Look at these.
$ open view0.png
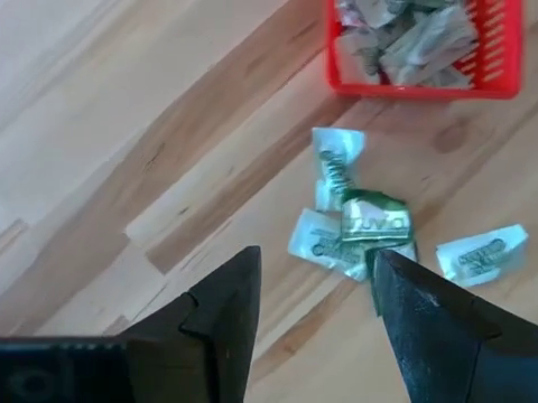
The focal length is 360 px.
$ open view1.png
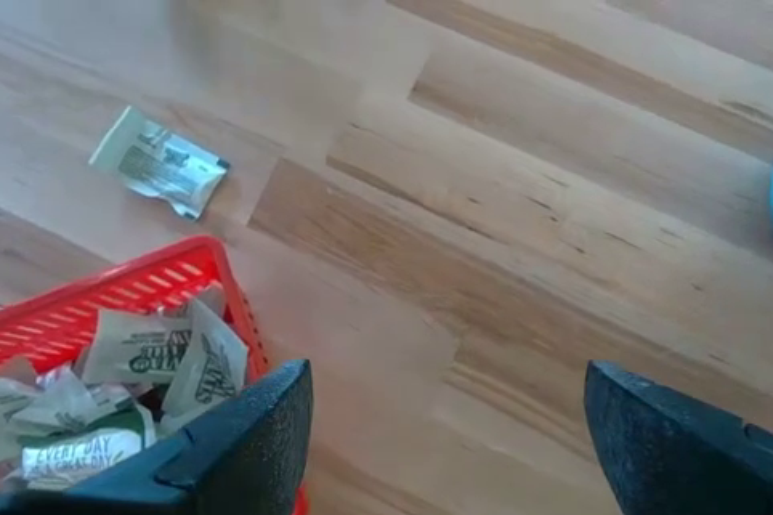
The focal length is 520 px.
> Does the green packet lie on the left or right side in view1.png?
Left.
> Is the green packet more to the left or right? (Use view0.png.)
Right.
